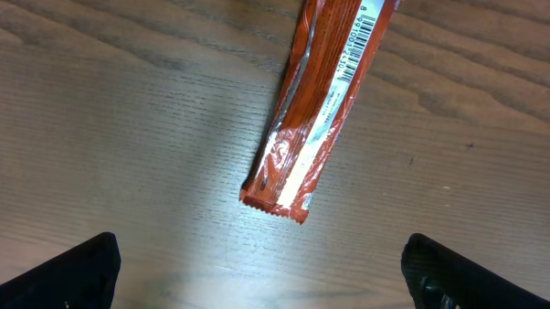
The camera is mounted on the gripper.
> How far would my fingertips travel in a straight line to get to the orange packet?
The gap is 4.4in.
